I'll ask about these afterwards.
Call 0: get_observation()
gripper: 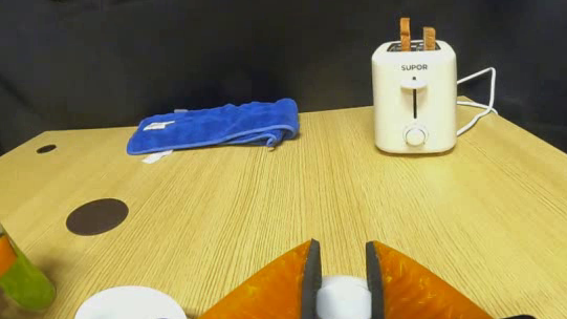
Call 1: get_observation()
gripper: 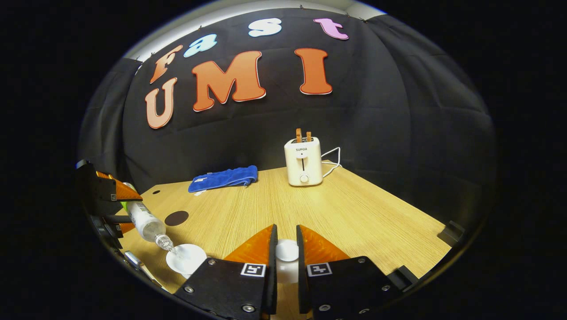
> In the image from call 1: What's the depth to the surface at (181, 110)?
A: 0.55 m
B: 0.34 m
A
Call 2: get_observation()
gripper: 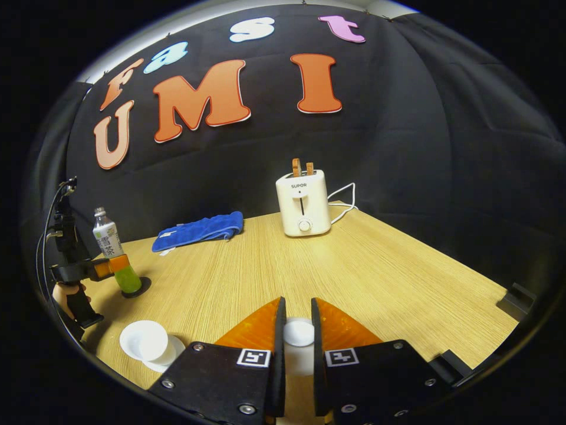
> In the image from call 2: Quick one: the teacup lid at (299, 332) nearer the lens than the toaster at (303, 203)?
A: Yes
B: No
A
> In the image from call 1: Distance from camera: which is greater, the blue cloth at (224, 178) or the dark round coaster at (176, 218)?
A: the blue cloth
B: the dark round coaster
A
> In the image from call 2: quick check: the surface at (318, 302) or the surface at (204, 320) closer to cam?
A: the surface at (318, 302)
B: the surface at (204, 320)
A
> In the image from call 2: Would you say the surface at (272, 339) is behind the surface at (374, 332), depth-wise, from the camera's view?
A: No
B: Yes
A
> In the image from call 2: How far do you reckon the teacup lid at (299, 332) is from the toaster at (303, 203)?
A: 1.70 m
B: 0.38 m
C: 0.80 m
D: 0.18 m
B
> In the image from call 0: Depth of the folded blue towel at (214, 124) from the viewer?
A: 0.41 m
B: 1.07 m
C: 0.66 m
C
